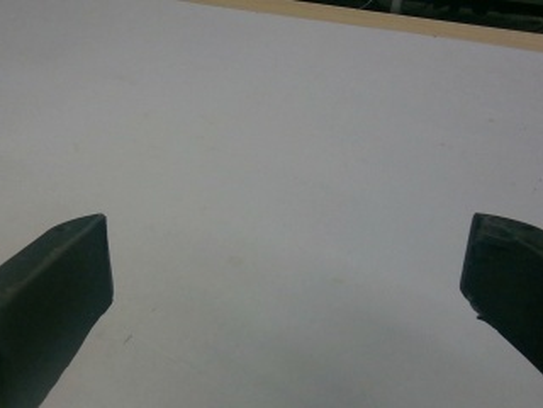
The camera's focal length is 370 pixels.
Input: In this picture, how far from the camera is the surface at (146, 96) in inches? A rough figure will do. Spell it out.
Output: thirteen inches
Input: Estimate the camera's range to the surface at (416, 123). Answer in inches. A rough figure will do. Spell it out.
Output: twelve inches
Input: Based on this photo, what's the distance between the surface at (168, 56) and the surface at (190, 320) in inches? A rough figure will do. Spell it out.
Output: eleven inches
Input: Depth of the surface at (190, 320) from the viewer in inches? A rough figure will do. Spell it out.
Output: seven inches
Input: Tell me the distance from the camera to the surface at (426, 313). Answer in inches. A rough figure will do. Spell it out.
Output: eight inches
Input: Work out how far the surface at (520, 145) is from the camera's viewpoint. Answer in inches. A rough figure will do. Spell it out.
Output: eleven inches
Input: distance from camera to the surface at (168, 56) in inches? A rough figure will do. Spell it out.
Output: fifteen inches
Input: Say how far the surface at (146, 96) is from the surface at (520, 145). Answer in inches. A rough figure will do. Spell it out.
Output: twelve inches
